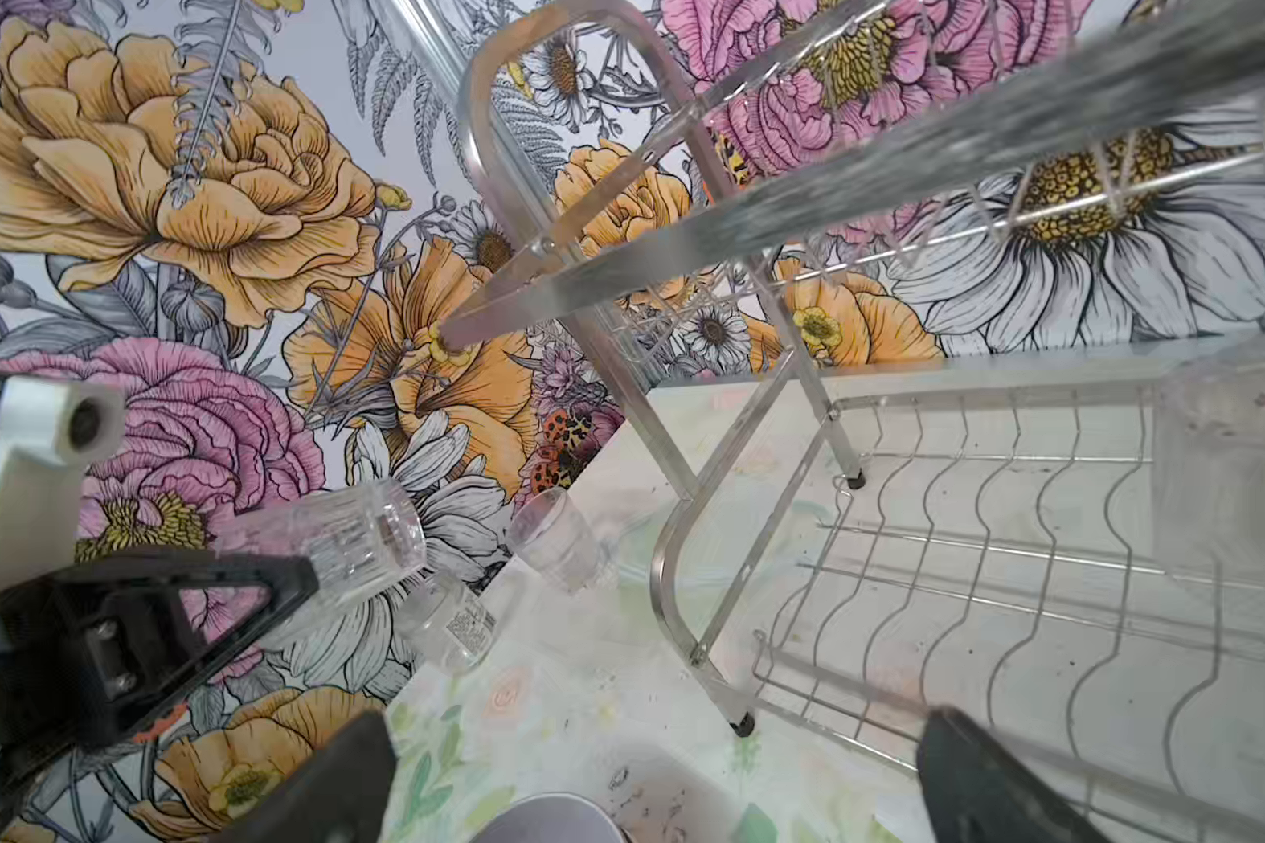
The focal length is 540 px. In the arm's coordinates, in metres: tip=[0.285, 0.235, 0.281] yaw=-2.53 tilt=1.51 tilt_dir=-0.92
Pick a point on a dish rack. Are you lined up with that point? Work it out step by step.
Dish rack: pixel (1230, 722)
Spot straight below the gripper: below the image
Error right in the image ≈ 0.166 m
Error up in the image ≈ 0.100 m
Image right, in the arm's axes = (cos(yaw), sin(yaw)) = (cos(-2.53), sin(-2.53)) = (-0.819, -0.574)
Image up, in the arm's axes = (-sin(yaw), cos(yaw)) = (0.574, -0.819)
Move = error right × image right + error up × image up = 0.166 × (-0.819, -0.574) + 0.100 × (0.574, -0.819) = (-0.079, -0.177) m
Target = tip + move = (0.285, 0.235) + (-0.079, -0.177) = (0.206, 0.058) m
Length of the move = √((-0.079)² + (-0.177)²) = 0.194 m
Lined up (within 0.02 m)? 0.194 ≥ 0.02, so no
